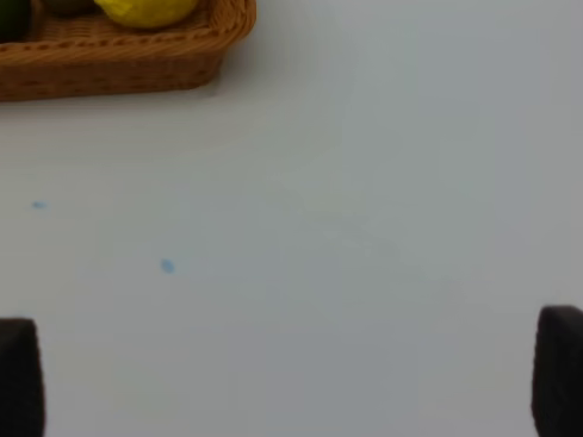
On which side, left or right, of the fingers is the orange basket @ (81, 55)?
The answer is left.

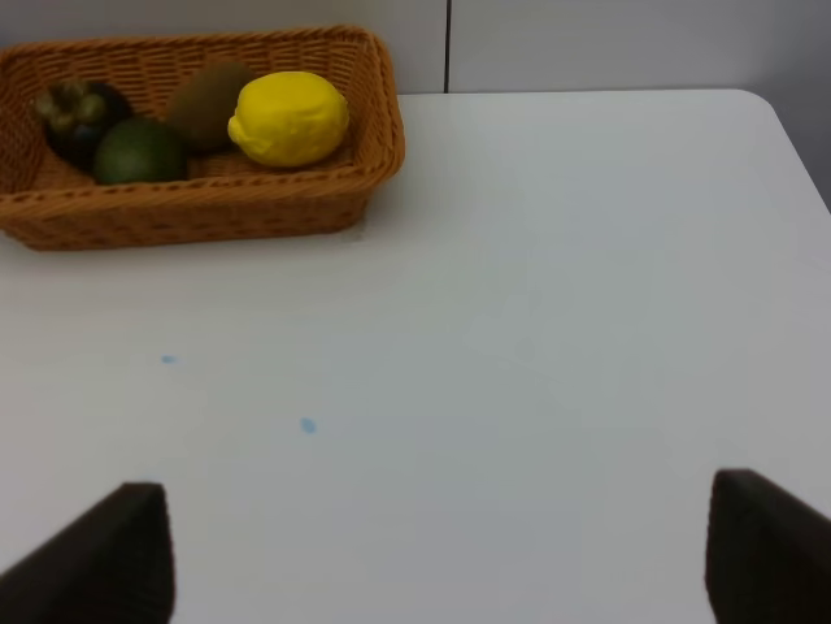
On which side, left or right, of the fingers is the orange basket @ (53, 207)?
The answer is left.

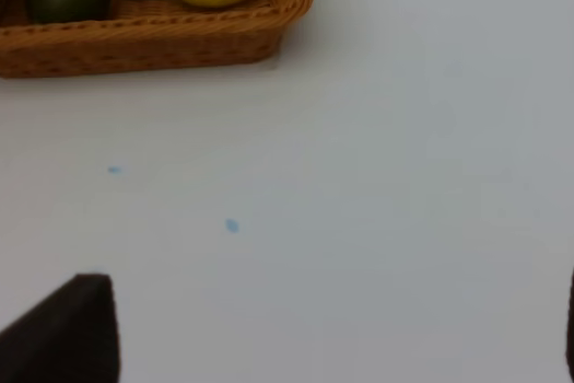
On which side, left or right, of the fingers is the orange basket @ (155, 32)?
The answer is left.

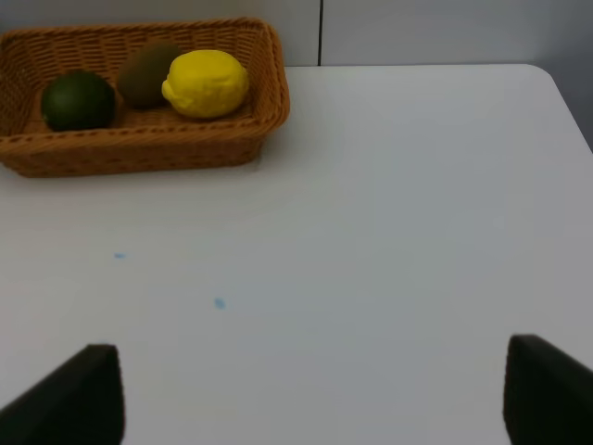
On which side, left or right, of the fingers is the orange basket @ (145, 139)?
The answer is left.

